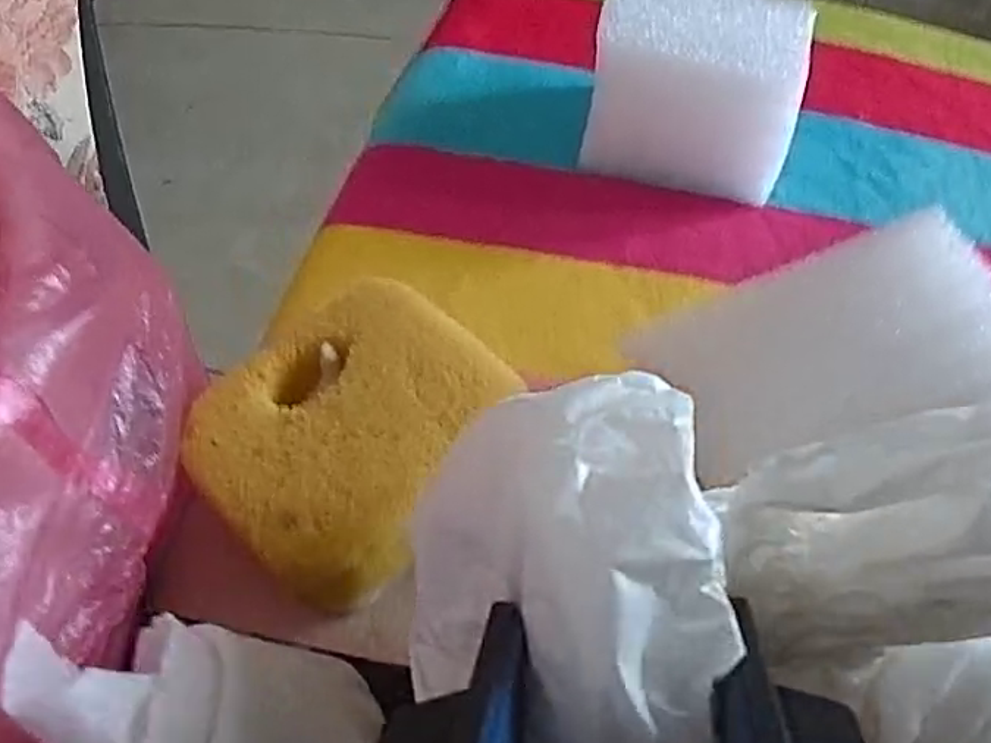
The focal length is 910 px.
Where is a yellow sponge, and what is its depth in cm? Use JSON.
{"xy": [348, 444], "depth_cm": 17.8}
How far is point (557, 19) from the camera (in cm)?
35.6
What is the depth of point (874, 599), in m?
0.12
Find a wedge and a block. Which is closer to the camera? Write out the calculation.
Wedge: pixel (847, 341), depth ≈ 19.7 cm
Block: pixel (701, 84), depth ≈ 26.0 cm
Compare the depths: 19.7 < 26.0
Closer to the camera: wedge
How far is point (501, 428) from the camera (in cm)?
12.5
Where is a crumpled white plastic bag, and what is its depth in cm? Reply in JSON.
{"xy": [862, 532], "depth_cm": 12.4}
